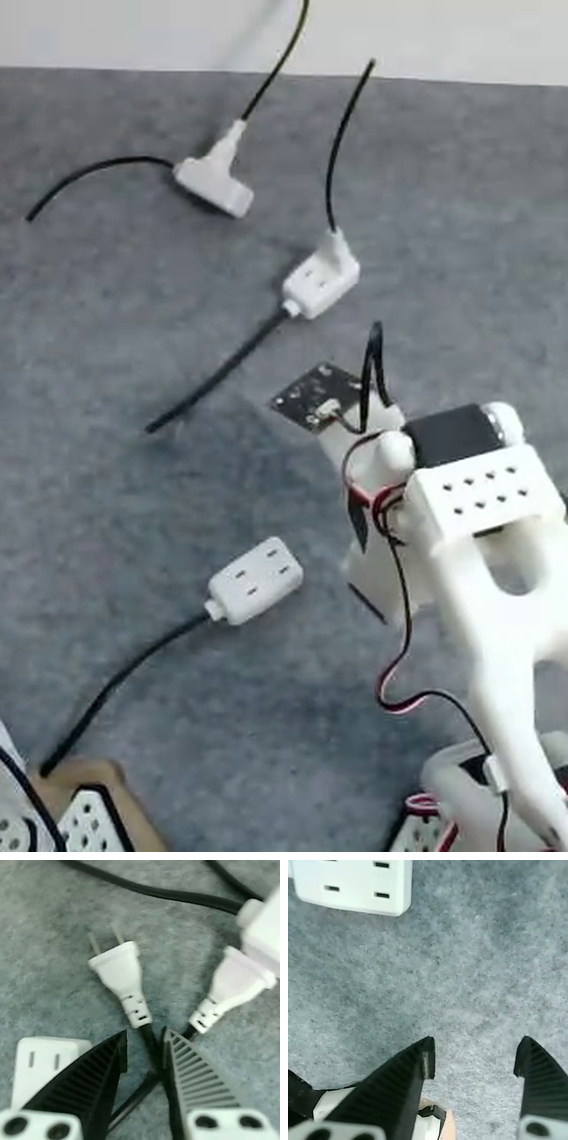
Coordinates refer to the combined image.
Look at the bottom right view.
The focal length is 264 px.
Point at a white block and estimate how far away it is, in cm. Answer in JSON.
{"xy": [355, 884], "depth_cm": 11.6}
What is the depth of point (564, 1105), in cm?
8.3
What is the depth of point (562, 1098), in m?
0.086
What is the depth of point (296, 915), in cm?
14.6
